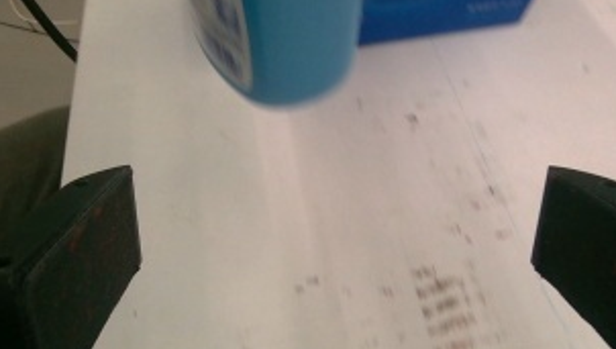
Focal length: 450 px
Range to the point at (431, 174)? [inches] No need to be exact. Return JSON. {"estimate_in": 12}
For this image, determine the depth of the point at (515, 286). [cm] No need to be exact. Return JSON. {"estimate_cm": 28}
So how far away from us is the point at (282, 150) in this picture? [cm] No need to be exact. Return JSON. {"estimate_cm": 32}
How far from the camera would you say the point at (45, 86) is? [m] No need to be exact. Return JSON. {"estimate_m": 1.23}
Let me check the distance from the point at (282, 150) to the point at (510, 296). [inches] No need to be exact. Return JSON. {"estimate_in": 7}
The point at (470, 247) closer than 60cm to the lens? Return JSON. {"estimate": true}
